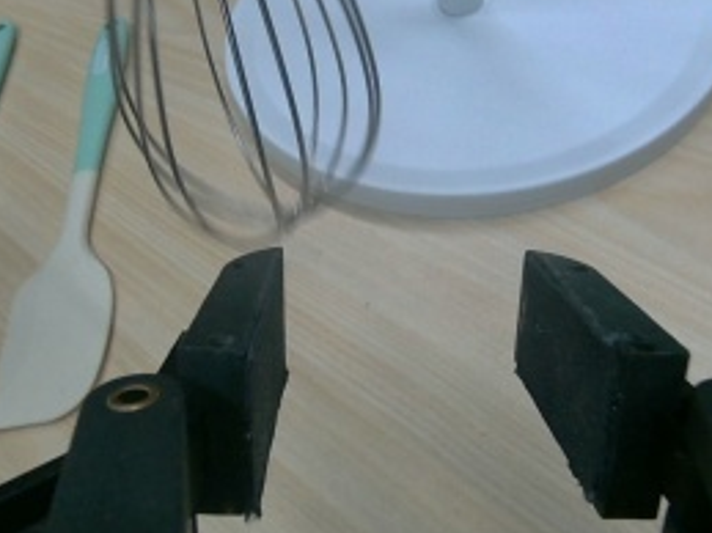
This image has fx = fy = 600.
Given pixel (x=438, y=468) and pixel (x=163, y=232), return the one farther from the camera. pixel (x=163, y=232)
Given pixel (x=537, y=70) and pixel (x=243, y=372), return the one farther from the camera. pixel (x=537, y=70)
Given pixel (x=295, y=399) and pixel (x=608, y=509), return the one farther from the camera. pixel (x=295, y=399)
